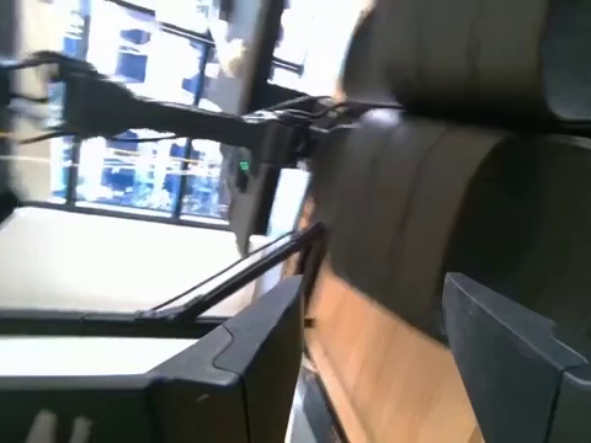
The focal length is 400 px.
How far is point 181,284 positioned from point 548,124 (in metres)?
3.676

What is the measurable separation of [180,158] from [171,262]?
0.912 meters

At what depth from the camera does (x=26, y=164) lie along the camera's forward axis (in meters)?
3.272

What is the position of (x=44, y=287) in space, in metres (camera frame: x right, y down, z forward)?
(-1.907, 0.507, 3.280)

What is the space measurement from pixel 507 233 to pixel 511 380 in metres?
0.080

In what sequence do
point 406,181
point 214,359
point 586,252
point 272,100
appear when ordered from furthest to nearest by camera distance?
point 272,100 → point 406,181 → point 586,252 → point 214,359

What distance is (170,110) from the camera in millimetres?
561

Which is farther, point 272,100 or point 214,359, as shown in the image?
point 272,100

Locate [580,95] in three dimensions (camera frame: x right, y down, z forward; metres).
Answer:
(0.093, -0.042, 0.120)

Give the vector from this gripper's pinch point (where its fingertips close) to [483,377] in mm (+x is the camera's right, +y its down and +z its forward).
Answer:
(16, 13, -29)

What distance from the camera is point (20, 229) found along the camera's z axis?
3.232 metres

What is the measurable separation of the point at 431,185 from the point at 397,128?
0.036 metres

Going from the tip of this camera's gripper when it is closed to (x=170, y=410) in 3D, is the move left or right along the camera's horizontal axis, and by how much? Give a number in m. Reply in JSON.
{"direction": "left", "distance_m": 0.035}

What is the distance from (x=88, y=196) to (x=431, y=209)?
12.361 feet

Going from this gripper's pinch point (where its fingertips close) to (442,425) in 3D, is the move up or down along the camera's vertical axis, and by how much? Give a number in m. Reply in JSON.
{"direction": "down", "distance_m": 0.095}

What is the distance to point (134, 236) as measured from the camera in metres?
3.493

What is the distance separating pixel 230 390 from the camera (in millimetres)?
53

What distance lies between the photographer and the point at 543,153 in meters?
0.128

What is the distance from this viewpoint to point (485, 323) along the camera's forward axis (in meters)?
0.077

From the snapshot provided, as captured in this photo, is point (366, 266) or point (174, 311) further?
point (174, 311)

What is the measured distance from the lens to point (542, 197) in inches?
5.02

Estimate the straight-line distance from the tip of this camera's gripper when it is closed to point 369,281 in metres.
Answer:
0.067

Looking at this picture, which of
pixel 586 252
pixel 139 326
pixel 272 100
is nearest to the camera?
pixel 586 252

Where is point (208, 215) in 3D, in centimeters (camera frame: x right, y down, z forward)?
(-78.8, -5.0, 381.6)

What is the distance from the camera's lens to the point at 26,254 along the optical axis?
10.639 ft

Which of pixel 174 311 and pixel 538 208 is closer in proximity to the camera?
pixel 538 208

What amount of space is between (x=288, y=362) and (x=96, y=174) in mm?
3757
